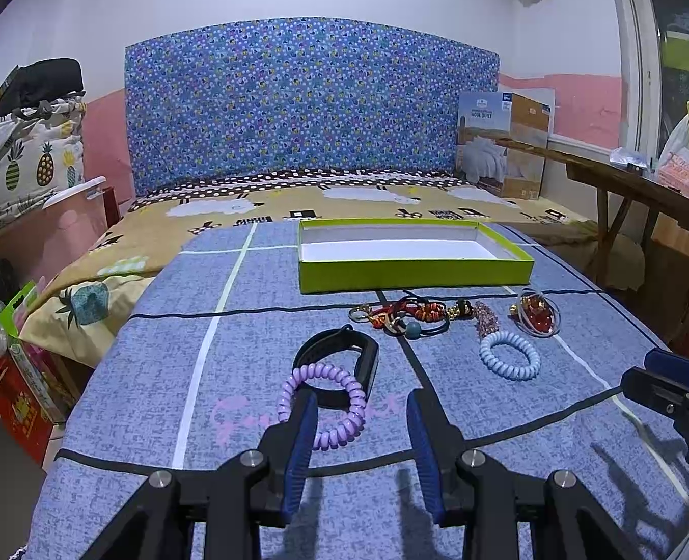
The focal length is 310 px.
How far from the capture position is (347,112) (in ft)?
4.482

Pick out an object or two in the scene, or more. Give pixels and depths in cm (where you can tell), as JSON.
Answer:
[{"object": "black wristband", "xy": [337, 362]}, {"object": "purple coil band", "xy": [322, 408]}, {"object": "teal bead", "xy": [413, 330], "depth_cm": 24.2}, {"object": "blue bedspread", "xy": [162, 375], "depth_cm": 19.4}]

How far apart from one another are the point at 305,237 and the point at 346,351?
0.240m

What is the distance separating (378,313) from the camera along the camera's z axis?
0.901 feet

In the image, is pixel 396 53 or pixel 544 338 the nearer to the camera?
pixel 544 338

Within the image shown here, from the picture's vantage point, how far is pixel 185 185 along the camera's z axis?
1.284 m

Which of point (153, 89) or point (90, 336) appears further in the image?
point (153, 89)

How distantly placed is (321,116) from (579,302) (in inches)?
54.20

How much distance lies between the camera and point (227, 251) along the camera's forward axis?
1.362 feet

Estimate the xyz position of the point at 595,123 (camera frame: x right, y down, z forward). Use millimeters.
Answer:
(1136, -786, 970)

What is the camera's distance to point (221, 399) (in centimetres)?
18.0

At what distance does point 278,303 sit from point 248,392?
114 millimetres

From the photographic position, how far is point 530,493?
5.6 centimetres

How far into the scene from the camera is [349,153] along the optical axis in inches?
57.59

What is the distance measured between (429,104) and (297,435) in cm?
170.8

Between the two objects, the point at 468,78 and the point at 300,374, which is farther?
the point at 468,78

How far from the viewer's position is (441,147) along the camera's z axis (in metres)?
1.534

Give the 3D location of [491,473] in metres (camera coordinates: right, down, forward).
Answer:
(0.037, 0.048, 0.061)
